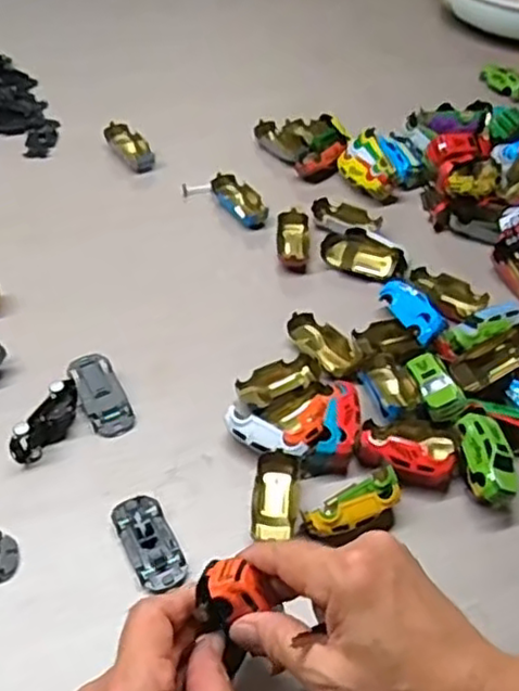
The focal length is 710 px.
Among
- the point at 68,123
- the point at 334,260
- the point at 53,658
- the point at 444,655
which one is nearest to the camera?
the point at 444,655

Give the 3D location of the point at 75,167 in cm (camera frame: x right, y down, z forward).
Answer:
(-18.0, -17.3, 72.2)

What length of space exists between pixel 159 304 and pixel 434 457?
0.846ft

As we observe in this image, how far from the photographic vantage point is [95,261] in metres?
0.64

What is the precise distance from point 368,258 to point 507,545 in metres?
0.28

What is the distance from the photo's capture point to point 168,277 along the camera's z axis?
62.1 centimetres

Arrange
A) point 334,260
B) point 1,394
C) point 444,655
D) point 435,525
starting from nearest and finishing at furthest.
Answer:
1. point 444,655
2. point 435,525
3. point 1,394
4. point 334,260

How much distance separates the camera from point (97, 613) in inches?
15.97

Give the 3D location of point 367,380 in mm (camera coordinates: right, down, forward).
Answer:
(79, 26, 522)

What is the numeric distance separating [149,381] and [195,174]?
0.26 m

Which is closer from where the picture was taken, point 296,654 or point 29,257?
point 296,654

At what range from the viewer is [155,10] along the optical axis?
963mm

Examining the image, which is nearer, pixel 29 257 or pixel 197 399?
pixel 197 399

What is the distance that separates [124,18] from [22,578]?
760 mm

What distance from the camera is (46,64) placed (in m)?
0.86

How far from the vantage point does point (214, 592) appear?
0.33 metres

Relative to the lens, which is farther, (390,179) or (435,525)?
(390,179)

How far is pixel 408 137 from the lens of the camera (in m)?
0.72

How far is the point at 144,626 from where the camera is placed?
11.84 inches

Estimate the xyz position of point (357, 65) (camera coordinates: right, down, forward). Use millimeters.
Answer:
(119, -337, 902)

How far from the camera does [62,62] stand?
86.0 cm

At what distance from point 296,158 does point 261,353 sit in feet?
0.81

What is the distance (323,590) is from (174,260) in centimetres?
39.2
